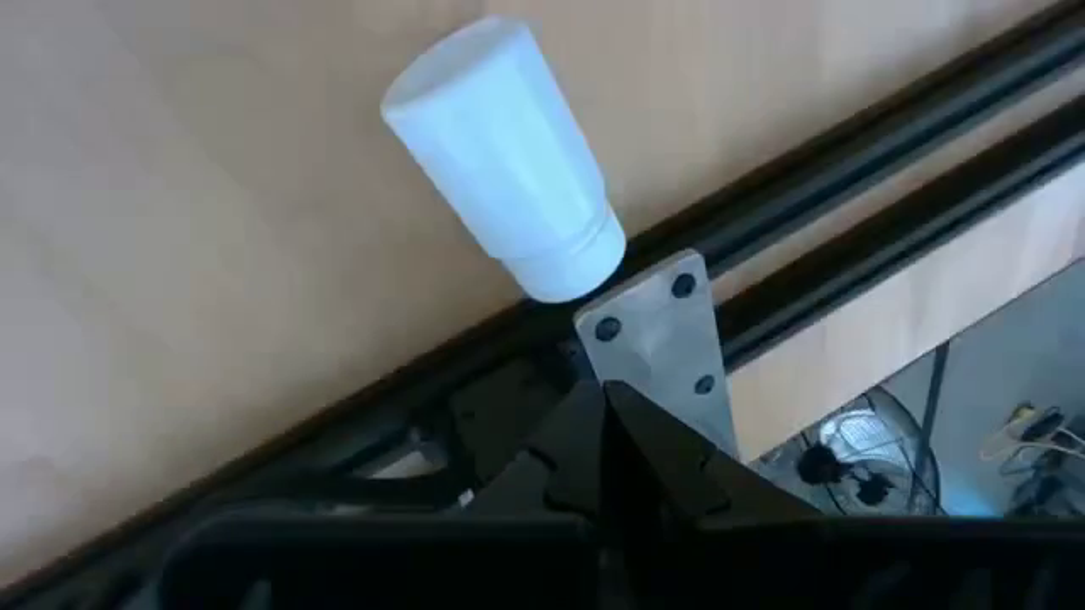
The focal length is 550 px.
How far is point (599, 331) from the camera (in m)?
0.185
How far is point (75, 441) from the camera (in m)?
0.164
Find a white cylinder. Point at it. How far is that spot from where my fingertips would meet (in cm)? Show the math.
Where the fingertips would meet: pixel (598, 401), depth ≈ 10.9 cm
White cylinder: pixel (477, 112), depth ≈ 12.4 cm
Forward = object depth - fingertip depth = 12.4 - 10.9 = 1.5 cm
Right of the fingertips ≈ -2.6 cm
Down from the fingertips ≈ -6.3 cm
Total distance = √(forward² + right² + down²) = √(1.5² + (-2.6)² + (-6.3)²) = 7.0 cm
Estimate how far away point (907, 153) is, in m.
0.208
